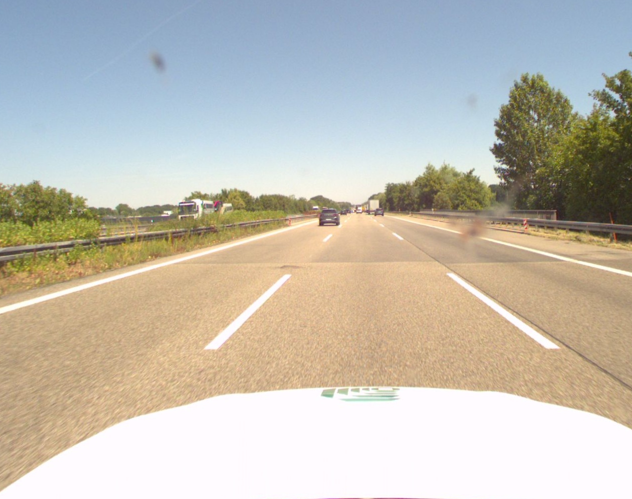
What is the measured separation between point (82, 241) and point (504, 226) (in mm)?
26111

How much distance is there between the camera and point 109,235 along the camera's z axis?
1830cm

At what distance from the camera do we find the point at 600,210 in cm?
2350

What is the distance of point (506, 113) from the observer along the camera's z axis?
34.9 meters

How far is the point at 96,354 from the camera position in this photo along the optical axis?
558 centimetres

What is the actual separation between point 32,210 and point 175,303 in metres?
46.7

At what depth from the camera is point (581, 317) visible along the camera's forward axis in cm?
641

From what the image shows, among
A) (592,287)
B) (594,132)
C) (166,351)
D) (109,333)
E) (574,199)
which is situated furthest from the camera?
(574,199)

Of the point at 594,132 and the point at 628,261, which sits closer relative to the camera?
the point at 628,261

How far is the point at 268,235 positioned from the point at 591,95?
19.4m

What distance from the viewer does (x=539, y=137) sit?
104ft

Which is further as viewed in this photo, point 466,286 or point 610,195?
point 610,195

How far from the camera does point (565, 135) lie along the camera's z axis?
1218 inches

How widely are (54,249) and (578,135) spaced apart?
24.3 metres

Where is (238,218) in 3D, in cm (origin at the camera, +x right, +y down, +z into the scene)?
(-534, -227, 3493)

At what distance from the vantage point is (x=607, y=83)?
69.5ft

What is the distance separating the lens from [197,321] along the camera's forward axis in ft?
22.7

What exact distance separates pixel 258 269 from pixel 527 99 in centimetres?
2945

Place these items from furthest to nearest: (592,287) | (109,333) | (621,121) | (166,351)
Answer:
1. (621,121)
2. (592,287)
3. (109,333)
4. (166,351)

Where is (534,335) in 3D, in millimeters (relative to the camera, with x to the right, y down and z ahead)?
(2604, 998, 5648)

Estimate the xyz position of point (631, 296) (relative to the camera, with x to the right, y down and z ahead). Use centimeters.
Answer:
(521, 76, 768)

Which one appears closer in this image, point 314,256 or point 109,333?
point 109,333

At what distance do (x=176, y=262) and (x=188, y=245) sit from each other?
6.21 metres
